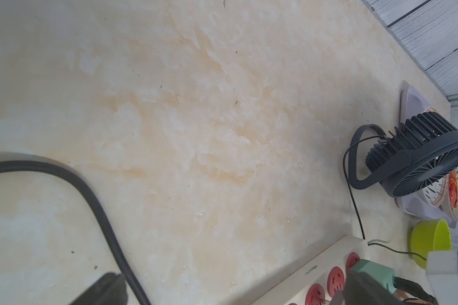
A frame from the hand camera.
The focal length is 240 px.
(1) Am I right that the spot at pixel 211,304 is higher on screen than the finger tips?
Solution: No
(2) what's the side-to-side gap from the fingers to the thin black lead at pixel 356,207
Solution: Right by 21.0cm
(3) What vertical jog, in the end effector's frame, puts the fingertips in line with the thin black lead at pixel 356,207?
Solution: Down by 17.2cm
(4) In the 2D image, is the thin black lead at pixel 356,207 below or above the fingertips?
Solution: Above
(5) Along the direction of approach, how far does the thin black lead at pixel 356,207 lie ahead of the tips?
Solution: About 23.4cm
